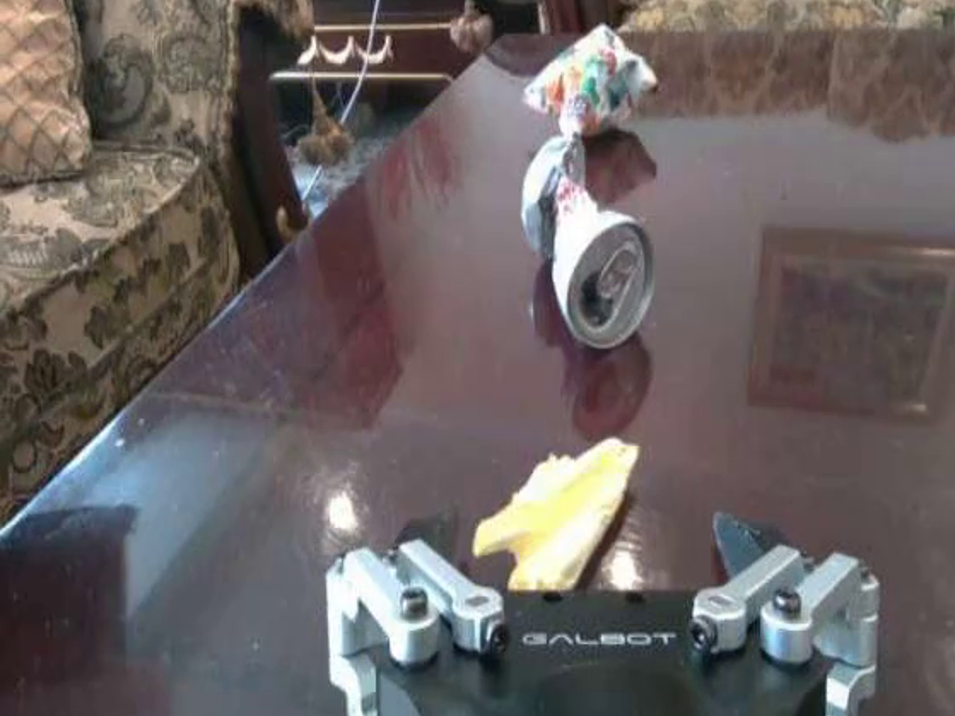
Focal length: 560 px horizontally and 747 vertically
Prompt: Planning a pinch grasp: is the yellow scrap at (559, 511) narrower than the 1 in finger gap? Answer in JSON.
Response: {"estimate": false}

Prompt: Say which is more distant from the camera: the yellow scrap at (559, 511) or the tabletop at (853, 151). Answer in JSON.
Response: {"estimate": "tabletop"}

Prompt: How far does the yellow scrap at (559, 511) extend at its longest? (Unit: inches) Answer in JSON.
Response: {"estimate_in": 2.7}

